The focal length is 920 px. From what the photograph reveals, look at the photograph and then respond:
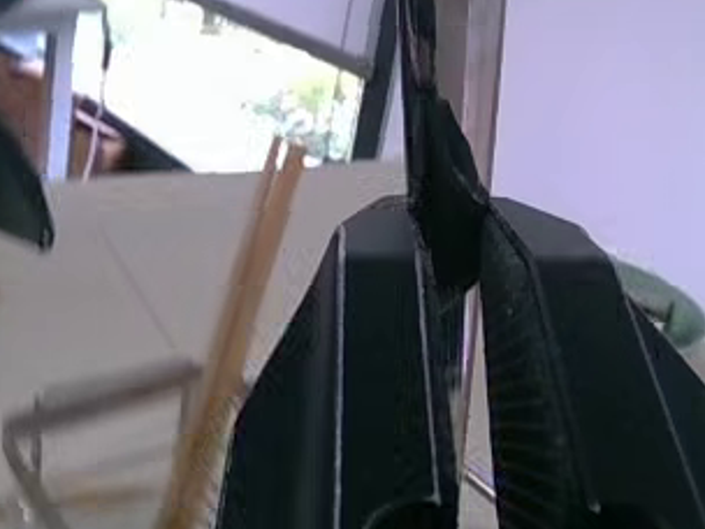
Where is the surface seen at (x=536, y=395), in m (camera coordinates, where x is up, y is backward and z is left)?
(-0.010, -0.069, -0.013)

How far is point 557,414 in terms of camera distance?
6.6 cm

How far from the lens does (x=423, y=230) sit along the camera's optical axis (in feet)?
0.32

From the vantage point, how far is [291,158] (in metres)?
0.32

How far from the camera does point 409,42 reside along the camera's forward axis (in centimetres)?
9.3

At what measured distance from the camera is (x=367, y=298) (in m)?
0.07

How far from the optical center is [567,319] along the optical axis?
72 mm

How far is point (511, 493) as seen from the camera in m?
0.07

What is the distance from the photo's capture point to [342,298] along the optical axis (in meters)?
0.07

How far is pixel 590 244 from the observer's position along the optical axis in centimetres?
8.1
